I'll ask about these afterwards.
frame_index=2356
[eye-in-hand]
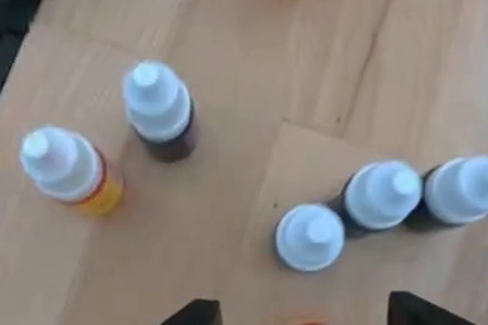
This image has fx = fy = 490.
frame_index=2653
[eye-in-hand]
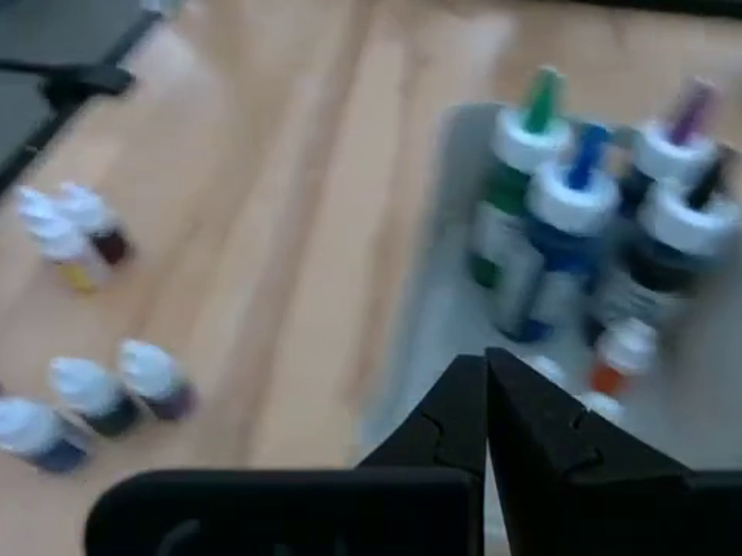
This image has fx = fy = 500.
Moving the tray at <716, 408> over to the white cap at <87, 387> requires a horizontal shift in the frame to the left.
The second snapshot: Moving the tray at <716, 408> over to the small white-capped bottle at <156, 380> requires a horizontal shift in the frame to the left.
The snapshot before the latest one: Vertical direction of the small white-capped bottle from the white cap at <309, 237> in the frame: up
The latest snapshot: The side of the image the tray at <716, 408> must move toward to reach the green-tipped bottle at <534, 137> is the left.
